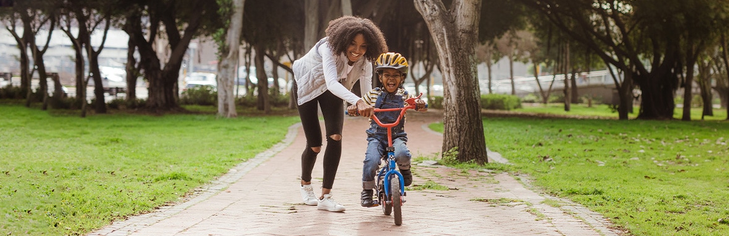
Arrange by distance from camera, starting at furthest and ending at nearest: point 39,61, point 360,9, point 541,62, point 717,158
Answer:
point 541,62 → point 39,61 → point 360,9 → point 717,158

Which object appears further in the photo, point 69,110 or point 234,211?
point 69,110

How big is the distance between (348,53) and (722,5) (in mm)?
22400

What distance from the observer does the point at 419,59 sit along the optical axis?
3518 cm

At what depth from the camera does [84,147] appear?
40.8 feet

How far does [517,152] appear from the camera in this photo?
507 inches

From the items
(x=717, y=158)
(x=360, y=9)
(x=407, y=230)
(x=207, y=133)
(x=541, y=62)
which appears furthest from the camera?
(x=541, y=62)

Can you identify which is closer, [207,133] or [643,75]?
[207,133]

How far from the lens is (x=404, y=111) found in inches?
228

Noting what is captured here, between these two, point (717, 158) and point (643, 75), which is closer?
point (717, 158)

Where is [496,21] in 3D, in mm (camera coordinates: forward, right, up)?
(27069, 4507, 3290)

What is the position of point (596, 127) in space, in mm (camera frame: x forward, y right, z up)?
(19625, 5740, -238)

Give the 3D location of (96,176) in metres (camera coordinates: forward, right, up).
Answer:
(8.77, -2.96, -0.64)

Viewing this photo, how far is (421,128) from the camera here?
19.7 metres

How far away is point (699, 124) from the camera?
22412mm

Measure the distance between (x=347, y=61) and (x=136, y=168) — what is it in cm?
454

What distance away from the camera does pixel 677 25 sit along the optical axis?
2409 centimetres

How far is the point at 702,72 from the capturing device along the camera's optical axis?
30607mm

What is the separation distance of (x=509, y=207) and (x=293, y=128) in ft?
38.9

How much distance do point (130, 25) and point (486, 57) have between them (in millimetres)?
24949

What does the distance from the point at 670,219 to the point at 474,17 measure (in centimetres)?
472

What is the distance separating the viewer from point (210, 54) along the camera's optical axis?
77.7m

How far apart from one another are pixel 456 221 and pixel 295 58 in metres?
29.0
